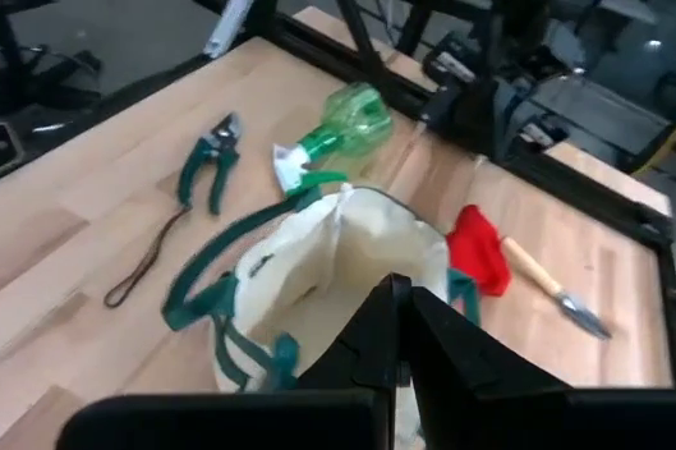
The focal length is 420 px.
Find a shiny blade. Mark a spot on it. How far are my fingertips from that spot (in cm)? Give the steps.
Where the fingertips would meet: pixel (407, 301), depth ≈ 10.9 cm
Shiny blade: pixel (573, 307), depth ≈ 51.6 cm
Ahead = object depth - fingertip depth = 51.6 - 10.9 = 40.7 cm
Right of the fingertips ≈ 24.8 cm
Down from the fingertips ≈ 7.8 cm
Total distance = sqrt(ahead^2 + right^2 + down^2) = sqrt(40.7^2 + 24.8^2 + 7.8^2) = 48.3 cm
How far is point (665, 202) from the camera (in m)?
0.76
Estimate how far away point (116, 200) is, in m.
0.41
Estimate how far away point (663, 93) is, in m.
3.37
